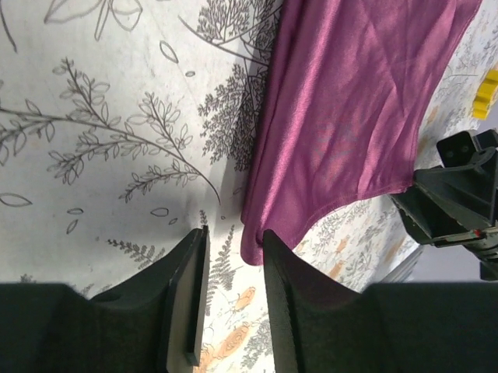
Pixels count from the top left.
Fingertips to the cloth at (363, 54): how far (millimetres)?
126 millimetres

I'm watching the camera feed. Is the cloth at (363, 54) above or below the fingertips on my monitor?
above

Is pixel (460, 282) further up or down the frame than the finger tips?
down

